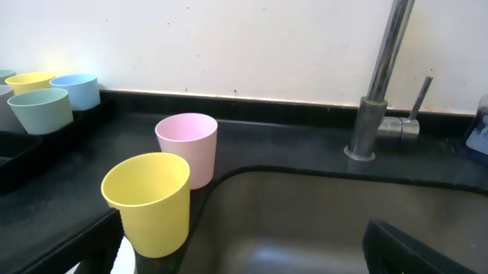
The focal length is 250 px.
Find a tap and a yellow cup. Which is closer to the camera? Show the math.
Tap: pixel (374, 125), depth ≈ 36.8 cm
Yellow cup: pixel (145, 185), depth ≈ 26.2 cm
Compare the depths: 26.2 < 36.8
Closer to the camera: yellow cup
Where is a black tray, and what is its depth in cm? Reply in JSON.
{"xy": [31, 151], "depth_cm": 34.3}
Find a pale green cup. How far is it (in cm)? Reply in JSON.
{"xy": [41, 106], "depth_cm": 36.7}
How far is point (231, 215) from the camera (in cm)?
32.7
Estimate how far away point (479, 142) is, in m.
0.397
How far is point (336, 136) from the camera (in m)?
0.464
